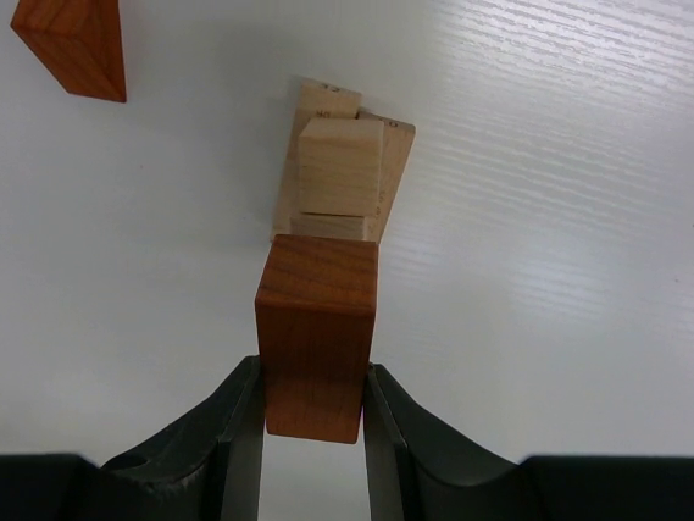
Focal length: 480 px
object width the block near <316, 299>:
1.1 in
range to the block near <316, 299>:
4.6 in
